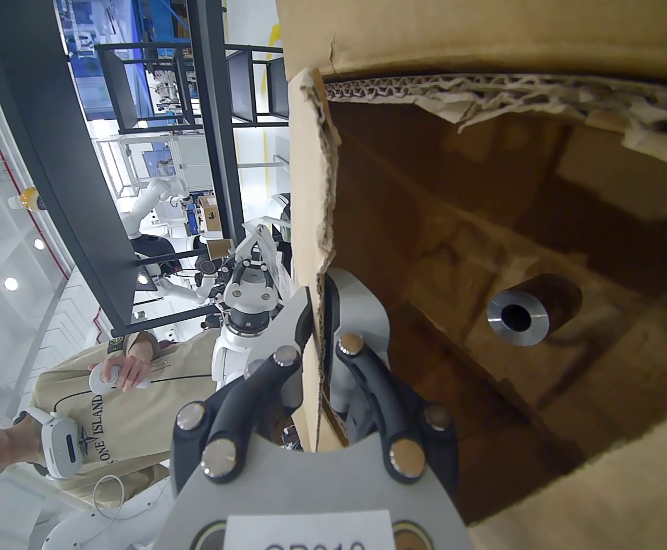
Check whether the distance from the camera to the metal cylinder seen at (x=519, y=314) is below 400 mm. Yes
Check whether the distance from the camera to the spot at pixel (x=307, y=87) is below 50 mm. No
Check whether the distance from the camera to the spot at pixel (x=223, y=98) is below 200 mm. No
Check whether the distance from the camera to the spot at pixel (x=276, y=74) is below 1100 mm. No
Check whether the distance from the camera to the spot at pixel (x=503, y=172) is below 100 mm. No
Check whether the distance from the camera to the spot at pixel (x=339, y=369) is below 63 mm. No
